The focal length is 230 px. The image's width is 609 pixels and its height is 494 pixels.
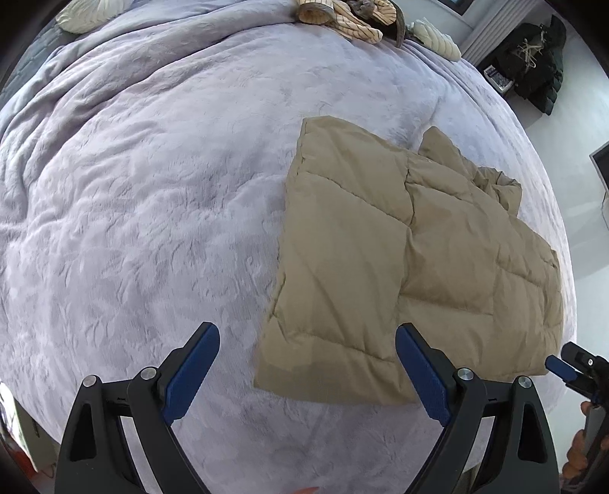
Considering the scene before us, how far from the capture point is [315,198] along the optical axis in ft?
0.593

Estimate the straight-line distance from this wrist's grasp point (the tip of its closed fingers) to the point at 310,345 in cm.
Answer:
3.4

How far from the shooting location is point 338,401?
15.8 cm

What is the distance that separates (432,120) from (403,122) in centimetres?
11.4

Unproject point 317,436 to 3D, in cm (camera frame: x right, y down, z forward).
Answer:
(0.9, 17.9, 19.5)

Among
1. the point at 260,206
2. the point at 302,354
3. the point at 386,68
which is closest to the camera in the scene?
the point at 302,354

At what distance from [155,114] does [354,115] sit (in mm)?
324

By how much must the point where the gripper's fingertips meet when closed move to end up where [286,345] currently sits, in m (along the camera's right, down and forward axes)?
(-0.014, 0.022, 0.023)

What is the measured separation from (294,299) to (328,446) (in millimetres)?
176

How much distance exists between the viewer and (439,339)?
18.7 centimetres

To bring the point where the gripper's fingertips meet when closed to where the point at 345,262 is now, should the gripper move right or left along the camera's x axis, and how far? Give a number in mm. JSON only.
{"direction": "right", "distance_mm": 27}

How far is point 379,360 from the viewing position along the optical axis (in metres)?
0.164

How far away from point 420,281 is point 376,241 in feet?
0.198

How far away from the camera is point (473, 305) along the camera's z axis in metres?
0.207

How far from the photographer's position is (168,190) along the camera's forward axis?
24.0 centimetres

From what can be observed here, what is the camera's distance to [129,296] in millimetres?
192

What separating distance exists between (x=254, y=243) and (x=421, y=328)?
18.5 cm

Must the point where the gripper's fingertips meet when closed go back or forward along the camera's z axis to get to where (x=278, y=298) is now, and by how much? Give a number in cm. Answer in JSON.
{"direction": "forward", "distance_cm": 2.6}

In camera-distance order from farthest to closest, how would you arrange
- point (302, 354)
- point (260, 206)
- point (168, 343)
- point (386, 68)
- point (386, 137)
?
point (386, 68) → point (386, 137) → point (260, 206) → point (168, 343) → point (302, 354)

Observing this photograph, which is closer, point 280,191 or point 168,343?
point 168,343

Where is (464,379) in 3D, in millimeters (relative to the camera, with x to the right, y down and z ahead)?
(57, 43, 65)

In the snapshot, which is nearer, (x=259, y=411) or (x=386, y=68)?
(x=259, y=411)

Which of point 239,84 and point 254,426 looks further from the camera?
point 239,84

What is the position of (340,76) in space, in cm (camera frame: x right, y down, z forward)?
(6.4, -36.2, 35.7)

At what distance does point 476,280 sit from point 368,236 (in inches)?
5.21

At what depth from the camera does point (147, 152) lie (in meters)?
0.244

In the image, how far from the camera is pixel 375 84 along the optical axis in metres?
0.377
